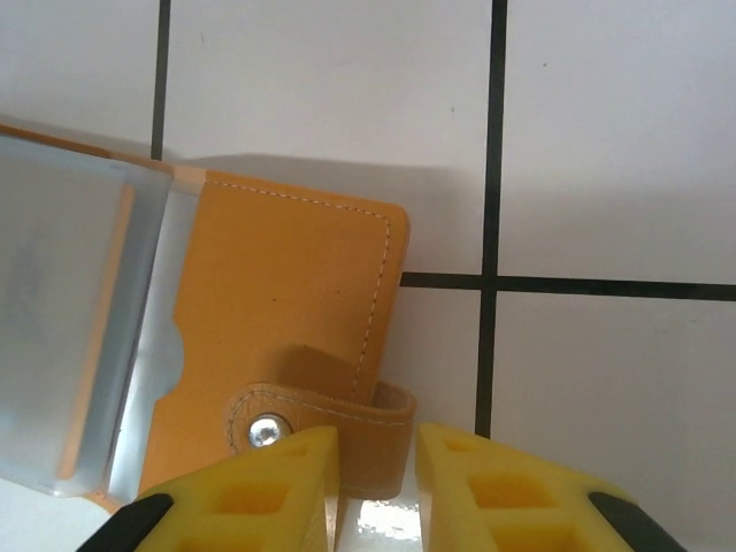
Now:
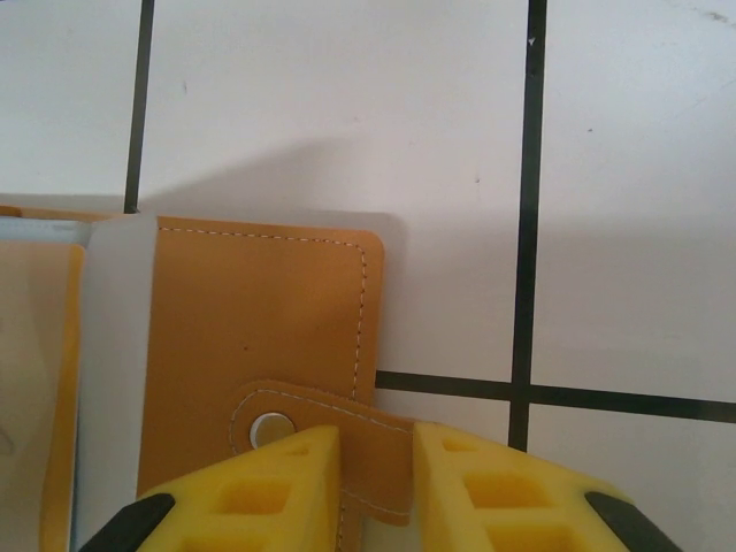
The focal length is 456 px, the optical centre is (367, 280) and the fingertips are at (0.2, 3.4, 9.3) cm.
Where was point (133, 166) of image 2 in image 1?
[158, 112]
